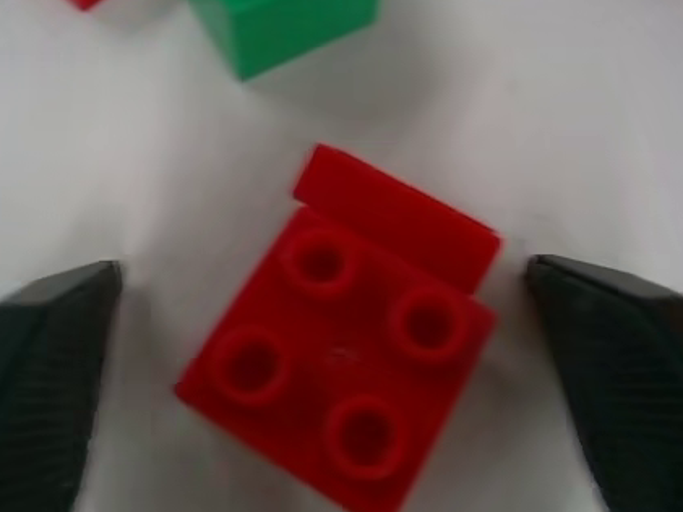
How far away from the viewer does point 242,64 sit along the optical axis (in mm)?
116

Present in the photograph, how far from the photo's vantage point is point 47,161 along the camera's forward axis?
112 mm

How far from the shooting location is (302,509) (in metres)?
0.091

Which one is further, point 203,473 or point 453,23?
point 453,23

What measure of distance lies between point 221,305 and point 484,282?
0.043m

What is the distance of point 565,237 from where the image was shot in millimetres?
110

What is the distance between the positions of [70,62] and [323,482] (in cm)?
9.2

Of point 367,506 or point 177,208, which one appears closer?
point 367,506

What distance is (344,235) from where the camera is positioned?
9.3cm

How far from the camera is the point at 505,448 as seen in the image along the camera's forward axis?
0.314 feet

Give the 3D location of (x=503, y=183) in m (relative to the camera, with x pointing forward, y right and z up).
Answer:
(0.114, 0.028, 0.013)

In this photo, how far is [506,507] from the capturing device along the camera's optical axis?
3.64 inches

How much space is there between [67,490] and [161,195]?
0.175 ft

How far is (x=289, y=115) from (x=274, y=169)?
1.2 cm

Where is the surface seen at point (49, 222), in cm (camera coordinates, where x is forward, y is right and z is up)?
(10.8, -5.1, 0.6)

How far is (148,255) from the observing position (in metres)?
0.107

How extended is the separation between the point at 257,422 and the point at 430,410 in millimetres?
23

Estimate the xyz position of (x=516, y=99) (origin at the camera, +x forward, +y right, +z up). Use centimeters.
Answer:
(11.9, 3.2, 2.9)

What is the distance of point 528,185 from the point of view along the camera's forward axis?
11.4 centimetres

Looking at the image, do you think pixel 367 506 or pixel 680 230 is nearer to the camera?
pixel 367 506

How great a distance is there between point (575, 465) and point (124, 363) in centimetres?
6.8
